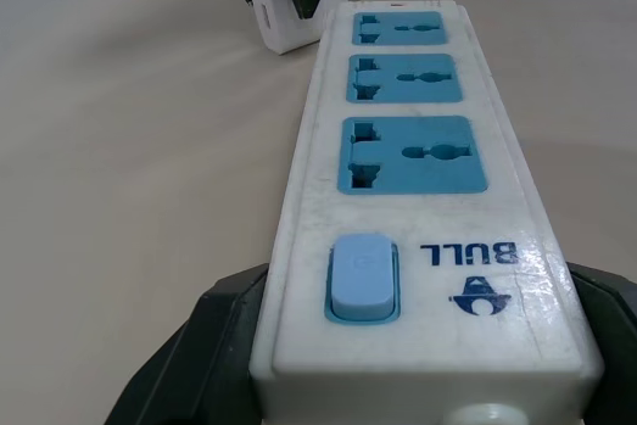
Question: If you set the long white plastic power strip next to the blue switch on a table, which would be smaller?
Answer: blue switch

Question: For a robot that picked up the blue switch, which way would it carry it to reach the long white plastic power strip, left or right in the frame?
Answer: right

